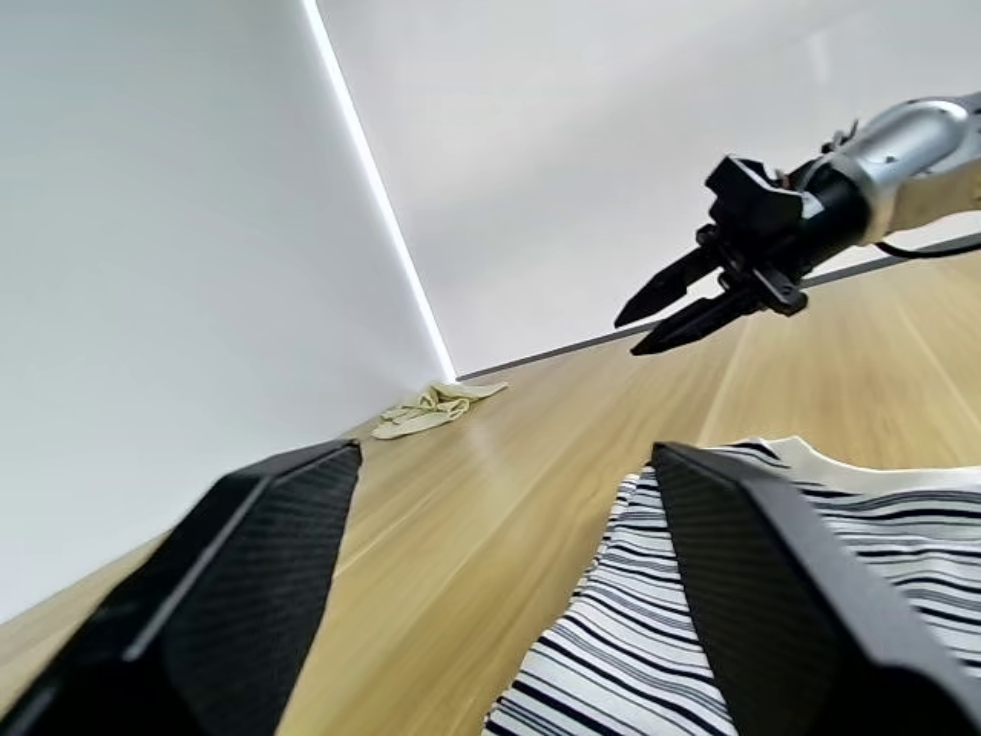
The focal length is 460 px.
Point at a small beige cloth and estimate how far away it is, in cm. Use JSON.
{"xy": [445, 402], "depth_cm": 79.0}
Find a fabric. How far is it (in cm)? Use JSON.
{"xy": [618, 667], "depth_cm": 20.6}
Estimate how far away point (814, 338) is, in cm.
51.6
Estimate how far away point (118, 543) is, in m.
0.61
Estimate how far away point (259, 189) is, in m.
0.79
